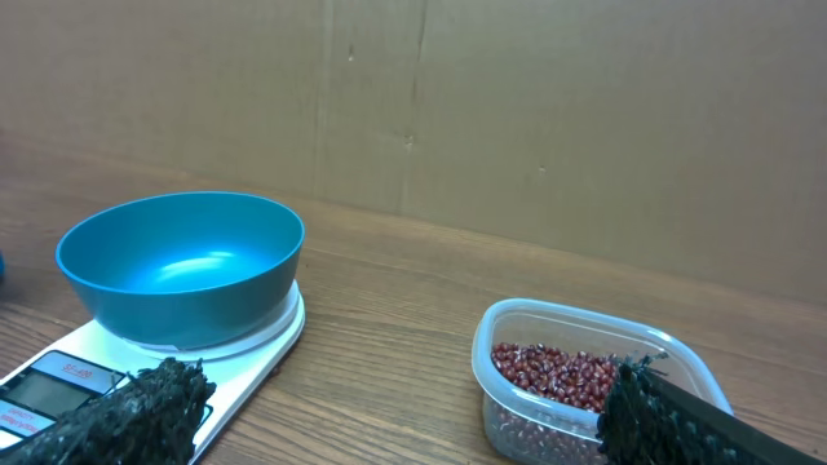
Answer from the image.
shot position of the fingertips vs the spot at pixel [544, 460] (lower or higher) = higher
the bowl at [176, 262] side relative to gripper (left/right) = left
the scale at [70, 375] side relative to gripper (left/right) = left
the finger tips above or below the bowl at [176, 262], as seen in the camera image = below
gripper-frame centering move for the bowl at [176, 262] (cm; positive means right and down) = (-22, 11)
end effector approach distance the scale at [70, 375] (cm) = 15
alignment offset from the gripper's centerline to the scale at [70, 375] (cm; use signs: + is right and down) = (-24, 14)
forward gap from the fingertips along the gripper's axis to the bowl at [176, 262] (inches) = 10
